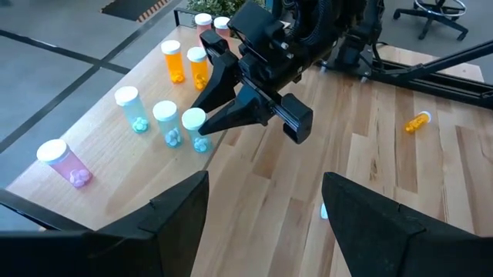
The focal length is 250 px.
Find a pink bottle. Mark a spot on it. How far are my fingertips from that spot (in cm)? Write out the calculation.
Where the fingertips would meet: pixel (271, 184), depth ≈ 11.0 cm
Pink bottle: pixel (55, 154), depth ≈ 24.1 cm
Forward = object depth − fingertip depth = 24.1 − 11.0 = 13.1 cm
Right of the fingertips ≈ -19.8 cm
Down from the fingertips ≈ -0.6 cm
Total distance = √(forward² + right² + down²) = √(13.1² + (-19.8)² + (-0.6)²) = 23.7 cm
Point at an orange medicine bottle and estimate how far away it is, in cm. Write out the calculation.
Pixel: (421, 119)
Opposite edges: (405, 130), (429, 114)
Apparent size = √((429 − 405)² + (130 − 114)²) = 29 px
Actual size ≈ 6.5 cm
Depth = focal length × actual size ÷ apparent size = 250 × 6.5 ÷ 29 = 56.0 cm
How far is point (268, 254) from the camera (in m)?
0.386
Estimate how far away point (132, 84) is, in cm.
39.1
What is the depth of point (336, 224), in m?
0.095
